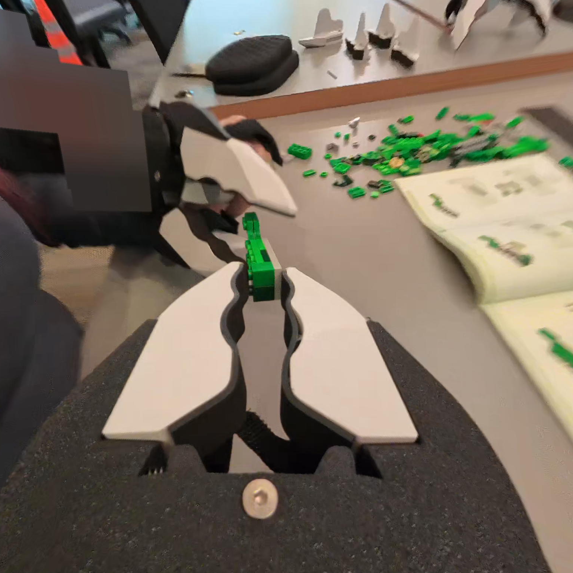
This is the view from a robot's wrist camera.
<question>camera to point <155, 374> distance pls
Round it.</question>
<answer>7cm.</answer>
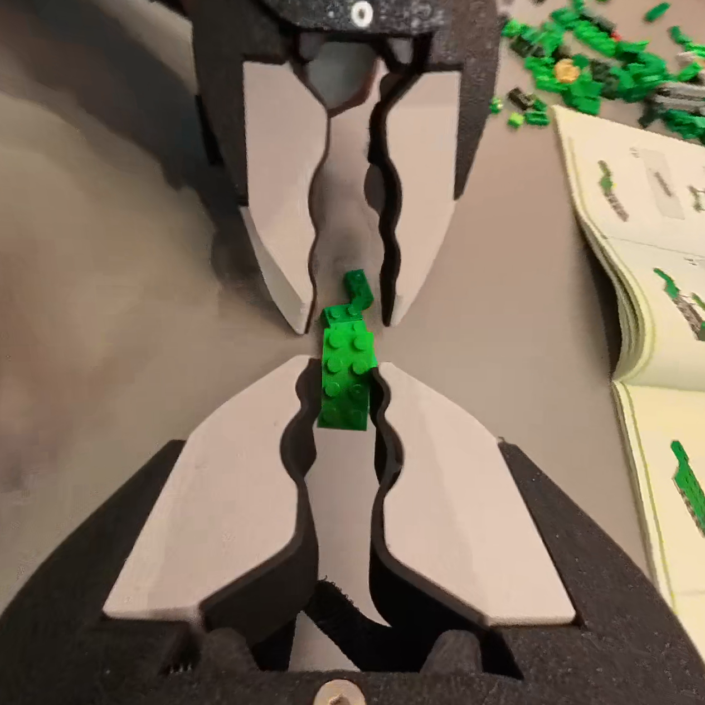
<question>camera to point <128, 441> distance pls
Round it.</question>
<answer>16cm.</answer>
